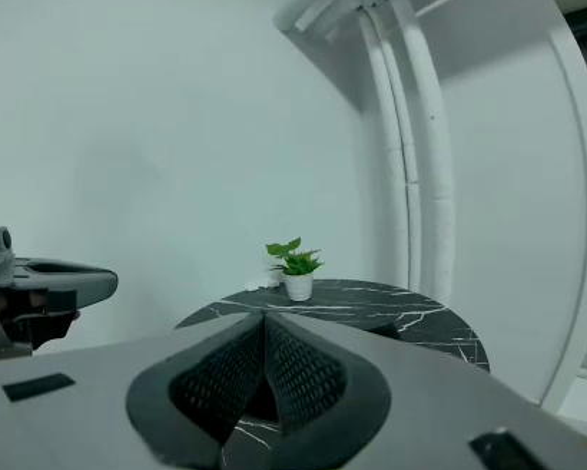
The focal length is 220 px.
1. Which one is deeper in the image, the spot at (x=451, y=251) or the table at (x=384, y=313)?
The spot at (x=451, y=251) is the farther one.
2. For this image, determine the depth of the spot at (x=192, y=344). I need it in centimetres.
Somewhere near 7.6 centimetres.
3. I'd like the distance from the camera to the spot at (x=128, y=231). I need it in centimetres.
I'd say 59.8 centimetres.
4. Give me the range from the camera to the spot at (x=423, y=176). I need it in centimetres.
Maybe 79.0 centimetres.
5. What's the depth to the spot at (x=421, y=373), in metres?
I'd say 0.062 metres.
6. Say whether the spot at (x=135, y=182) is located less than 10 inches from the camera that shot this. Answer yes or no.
No.
